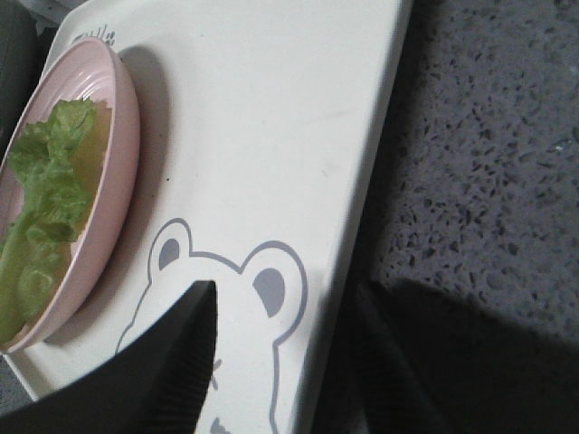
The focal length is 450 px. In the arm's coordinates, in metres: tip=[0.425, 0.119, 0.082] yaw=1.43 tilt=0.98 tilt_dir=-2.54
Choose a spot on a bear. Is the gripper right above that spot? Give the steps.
Bear: pixel (263, 281)
Going straight down, the gripper lands at: (327, 314)
Gap right in the image: about -0.031 m
Gap up in the image: about 0.012 m
Image right, in the arm's axes = (cos(yaw), sin(yaw)) = (cos(1.43), sin(1.43)) = (0.140, 0.990)
Image up, in the arm's axes = (-sin(yaw), cos(yaw)) = (-0.990, 0.140)
Move = gap right * image right + gap up * image up = -0.031 * (0.140, 0.990) + 0.012 * (-0.990, 0.140) = (-0.016, -0.029) m
Goal = tip + move = (0.425, 0.119) + (-0.016, -0.029) = (0.409, 0.090) m
Distance to move = sqrt((-0.016)^2 + (-0.029)^2) = 0.033 m
Lined up (within 0.02 m)? 0.033 >= 0.02, so no
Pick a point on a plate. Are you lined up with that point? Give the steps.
Plate: pixel (113, 163)
Going straight down, the gripper lands at: (327, 314)
Gap right in the image: about -0.116 m
Gap up in the image: about 0.072 m
Image right, in the arm's axes = (cos(yaw), sin(yaw)) = (cos(1.43), sin(1.43)) = (0.140, 0.990)
Image up, in the arm's axes = (-sin(yaw), cos(yaw)) = (-0.990, 0.140)
Move = gap right * image right + gap up * image up = -0.116 * (0.140, 0.990) + 0.072 * (-0.990, 0.140) = (-0.088, -0.105) m
Goal = tip + move = (0.425, 0.119) + (-0.088, -0.105) = (0.337, 0.014) m
Distance to move = sqrt((-0.088)^2 + (-0.105)^2) = 0.137 m
Lined up (within 0.02 m)? 0.137 >= 0.02, so no
